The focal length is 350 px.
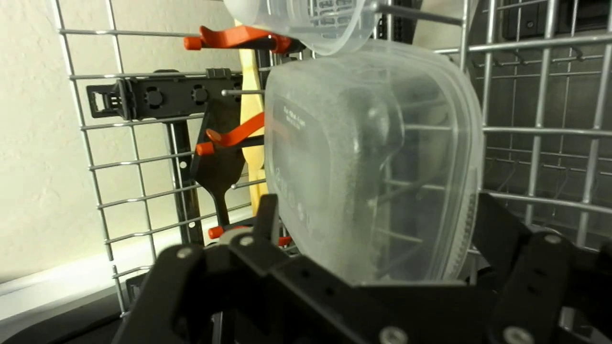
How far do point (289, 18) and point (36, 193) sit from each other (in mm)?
408

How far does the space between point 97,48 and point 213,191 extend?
245 mm

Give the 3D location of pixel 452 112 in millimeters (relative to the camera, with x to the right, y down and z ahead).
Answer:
(66, -28, 161)

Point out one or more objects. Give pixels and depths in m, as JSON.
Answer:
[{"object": "pale wooden utensil", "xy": [250, 102], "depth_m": 0.390}, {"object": "black spatula", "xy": [217, 165], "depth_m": 0.402}]

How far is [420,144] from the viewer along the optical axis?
0.529ft

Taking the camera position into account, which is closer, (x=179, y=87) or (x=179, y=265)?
(x=179, y=265)

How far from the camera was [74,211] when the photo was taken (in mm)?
460

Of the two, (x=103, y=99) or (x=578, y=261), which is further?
(x=103, y=99)

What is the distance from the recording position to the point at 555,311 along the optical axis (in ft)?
0.26

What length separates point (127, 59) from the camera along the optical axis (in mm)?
469

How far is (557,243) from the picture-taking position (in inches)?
4.54

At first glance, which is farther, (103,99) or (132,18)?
(132,18)

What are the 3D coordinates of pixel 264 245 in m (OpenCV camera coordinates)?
(-0.014, 0.024, 0.115)

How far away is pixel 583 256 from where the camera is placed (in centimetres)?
11.6

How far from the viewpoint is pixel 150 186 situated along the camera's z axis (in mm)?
511

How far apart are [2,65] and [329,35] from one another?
0.40m

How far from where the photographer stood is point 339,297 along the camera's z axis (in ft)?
0.28

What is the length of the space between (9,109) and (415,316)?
0.50 meters
